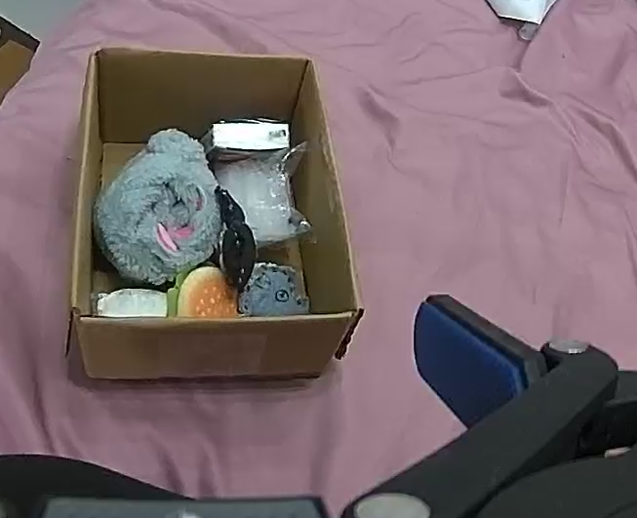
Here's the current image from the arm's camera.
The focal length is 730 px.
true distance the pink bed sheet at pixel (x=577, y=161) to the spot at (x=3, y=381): 49.2 centimetres
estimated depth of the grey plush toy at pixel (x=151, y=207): 44.0 centimetres
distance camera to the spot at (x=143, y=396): 43.5 centimetres
